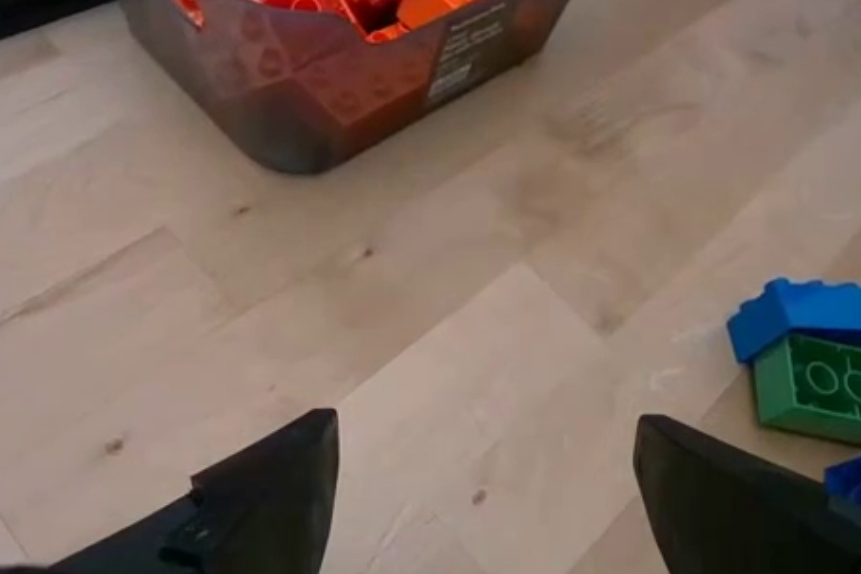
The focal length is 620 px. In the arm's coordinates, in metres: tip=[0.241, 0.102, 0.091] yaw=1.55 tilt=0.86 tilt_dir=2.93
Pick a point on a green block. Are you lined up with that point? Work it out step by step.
Green block: at (848, 394)
Where the gripper would land, going straight down: (396, 550)
Offset right in the picture ≈ 0.171 m
Offset up in the picture ≈ 0.061 m
Picture right, in the arm's axes = (cos(yaw), sin(yaw)) = (cos(1.55), sin(1.55)) = (0.021, 1.000)
Picture up, in the arm's axes = (-sin(yaw), cos(yaw)) = (-1.000, 0.021)
Move = offset right * picture right + offset up * picture up = 0.171 * (0.021, 1.000) + 0.061 * (-1.000, 0.021) = (-0.057, 0.172) m
New position = tip + move = (0.241, 0.102) + (-0.057, 0.172) = (0.184, 0.274) m
Length of the move = sqrt((-0.057)^2 + 0.172^2) = 0.181 m
Lined up (within 0.02 m)? 0.181 >= 0.02, so no
